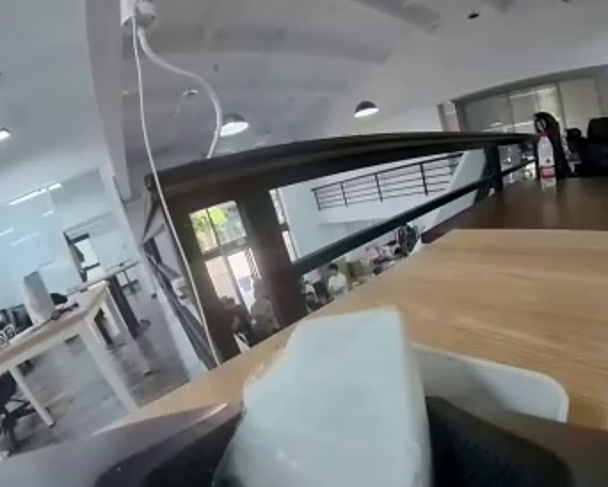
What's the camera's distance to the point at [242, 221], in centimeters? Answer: approx. 49.1 centimeters
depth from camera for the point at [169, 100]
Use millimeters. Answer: approx. 4592 millimeters
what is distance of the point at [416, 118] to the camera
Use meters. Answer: approx. 5.364 meters
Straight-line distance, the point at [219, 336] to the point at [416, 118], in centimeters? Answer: approx. 629.4 centimeters
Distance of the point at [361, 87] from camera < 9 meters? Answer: yes
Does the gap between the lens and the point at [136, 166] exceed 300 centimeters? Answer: yes
